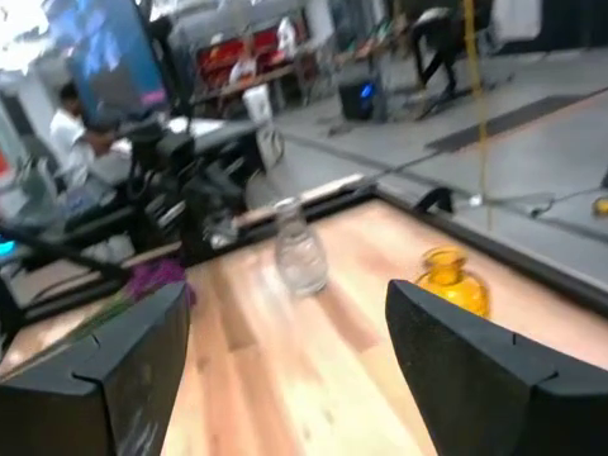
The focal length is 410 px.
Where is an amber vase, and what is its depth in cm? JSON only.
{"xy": [446, 279], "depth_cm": 34.7}
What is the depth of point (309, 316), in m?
0.538
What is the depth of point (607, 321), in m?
0.390
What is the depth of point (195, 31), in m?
4.932
